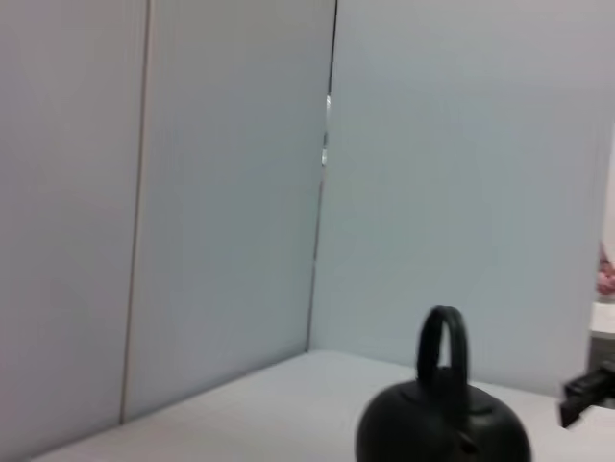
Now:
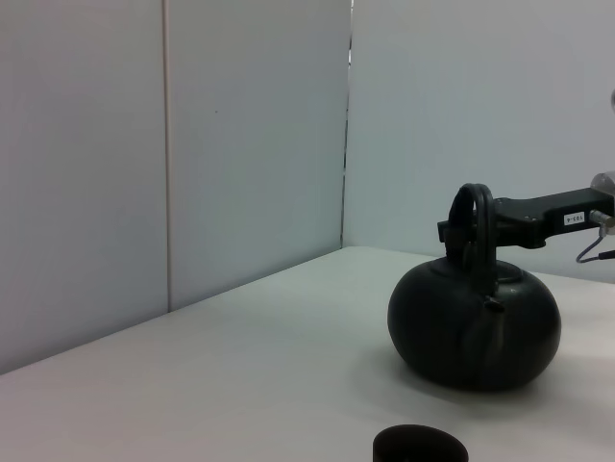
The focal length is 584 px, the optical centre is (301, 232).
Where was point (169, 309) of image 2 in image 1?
[121, 420]
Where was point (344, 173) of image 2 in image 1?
[313, 275]
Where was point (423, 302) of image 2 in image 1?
[393, 432]
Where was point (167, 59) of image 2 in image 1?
[143, 162]
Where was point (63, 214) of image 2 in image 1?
[18, 318]
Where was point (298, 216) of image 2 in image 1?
[265, 318]
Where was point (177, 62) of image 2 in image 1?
[152, 165]
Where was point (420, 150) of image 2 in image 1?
[389, 257]
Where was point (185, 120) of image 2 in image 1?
[156, 222]
